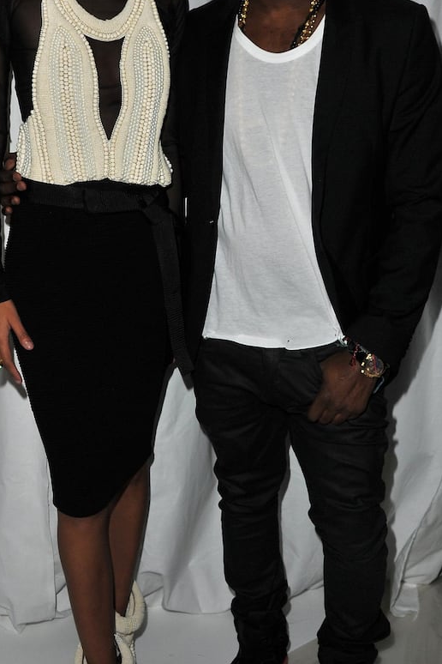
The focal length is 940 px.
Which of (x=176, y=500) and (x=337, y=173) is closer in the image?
(x=337, y=173)

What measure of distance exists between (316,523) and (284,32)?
0.94 m

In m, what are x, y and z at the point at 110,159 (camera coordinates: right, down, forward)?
(-0.20, -0.31, 1.69)

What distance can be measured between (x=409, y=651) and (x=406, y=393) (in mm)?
611

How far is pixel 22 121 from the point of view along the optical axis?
1822 millimetres

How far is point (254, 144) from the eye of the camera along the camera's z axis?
1.68m

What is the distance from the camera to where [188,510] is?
2.40 meters

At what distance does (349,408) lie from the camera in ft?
5.59

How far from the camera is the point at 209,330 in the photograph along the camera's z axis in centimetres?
184

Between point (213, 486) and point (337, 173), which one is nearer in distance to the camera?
point (337, 173)

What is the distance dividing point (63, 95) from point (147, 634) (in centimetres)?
137

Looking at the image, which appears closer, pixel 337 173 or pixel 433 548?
pixel 337 173

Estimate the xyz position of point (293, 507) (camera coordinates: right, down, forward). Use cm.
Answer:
(19, 46, 247)

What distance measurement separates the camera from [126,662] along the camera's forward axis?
191cm

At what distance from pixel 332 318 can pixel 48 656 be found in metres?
1.13

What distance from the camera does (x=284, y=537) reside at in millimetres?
2493

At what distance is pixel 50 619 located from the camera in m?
2.39

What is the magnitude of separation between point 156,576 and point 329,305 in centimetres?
106

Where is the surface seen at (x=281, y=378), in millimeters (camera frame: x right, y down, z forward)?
(113, 87, 1761)

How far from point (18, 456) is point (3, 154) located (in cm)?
84

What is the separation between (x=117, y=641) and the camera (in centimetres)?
194
